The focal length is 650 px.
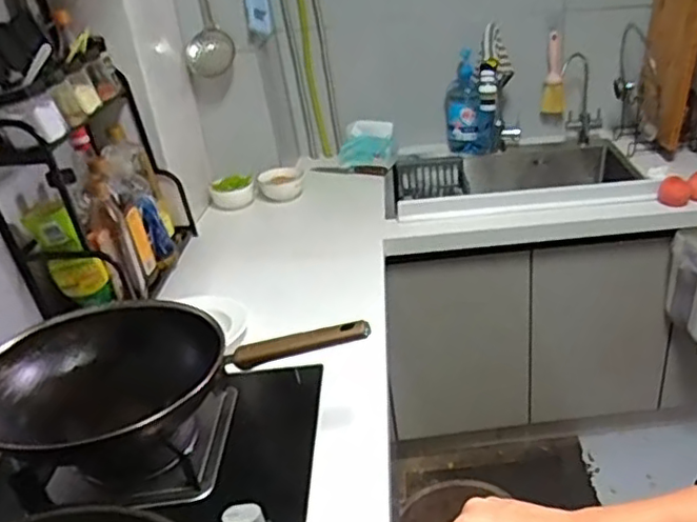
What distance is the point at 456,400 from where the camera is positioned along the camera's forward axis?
1.783 meters

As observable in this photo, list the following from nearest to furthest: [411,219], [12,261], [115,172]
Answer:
[12,261]
[115,172]
[411,219]

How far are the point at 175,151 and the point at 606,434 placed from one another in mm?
1325

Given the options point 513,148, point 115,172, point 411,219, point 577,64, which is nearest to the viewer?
point 115,172

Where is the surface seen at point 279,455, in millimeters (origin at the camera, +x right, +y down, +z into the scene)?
(-96, 282, 951)

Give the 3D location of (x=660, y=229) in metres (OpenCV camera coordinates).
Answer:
(0.716, -0.075, 1.413)

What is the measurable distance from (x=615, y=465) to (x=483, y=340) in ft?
1.743

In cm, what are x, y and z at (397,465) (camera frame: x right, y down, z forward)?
(13.8, 57.5, 178.8)

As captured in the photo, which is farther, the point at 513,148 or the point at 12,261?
the point at 513,148

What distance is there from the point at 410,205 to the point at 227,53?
1.662 feet

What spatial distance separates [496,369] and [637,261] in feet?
1.579

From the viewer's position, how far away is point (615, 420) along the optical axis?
169.8 centimetres

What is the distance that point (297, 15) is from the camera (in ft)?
5.716

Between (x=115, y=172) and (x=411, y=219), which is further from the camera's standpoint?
(x=411, y=219)

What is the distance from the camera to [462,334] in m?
1.688

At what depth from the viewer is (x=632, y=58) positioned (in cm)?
156.3

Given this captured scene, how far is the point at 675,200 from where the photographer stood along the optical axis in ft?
4.606

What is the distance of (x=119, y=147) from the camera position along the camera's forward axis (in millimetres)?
1394

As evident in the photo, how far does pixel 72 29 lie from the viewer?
1.354 meters

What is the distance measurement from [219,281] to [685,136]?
47.96 inches

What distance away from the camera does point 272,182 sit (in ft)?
5.505

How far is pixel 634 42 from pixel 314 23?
2.607 feet

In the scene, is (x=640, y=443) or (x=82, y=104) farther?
(x=640, y=443)
